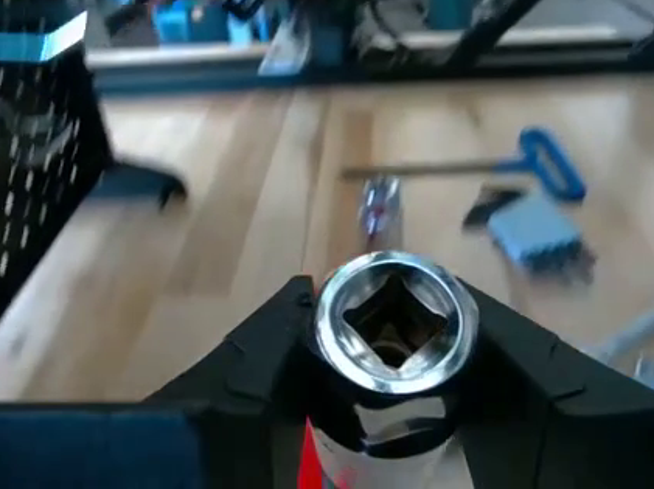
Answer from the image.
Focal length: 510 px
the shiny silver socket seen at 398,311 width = 26 mm
